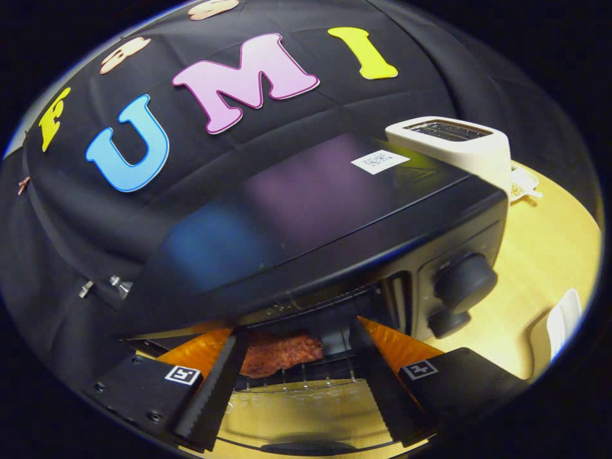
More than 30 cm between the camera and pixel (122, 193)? yes
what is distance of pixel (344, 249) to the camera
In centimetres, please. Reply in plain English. Seen from the camera, pixel (344, 249) lies at a depth of 8.3 cm.
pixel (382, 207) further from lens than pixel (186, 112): no
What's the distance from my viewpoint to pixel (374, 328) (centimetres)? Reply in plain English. The distance from the camera to pixel (374, 328) comes out to 11.5 cm.
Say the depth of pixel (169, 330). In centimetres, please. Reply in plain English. Pixel (169, 330) has a depth from the camera of 8.6 cm.
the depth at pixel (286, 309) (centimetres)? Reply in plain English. The depth at pixel (286, 309) is 8.0 cm.
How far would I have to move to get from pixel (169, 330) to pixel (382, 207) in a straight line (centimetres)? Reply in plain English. Going straight from pixel (169, 330) to pixel (382, 207) covers 13.5 cm.
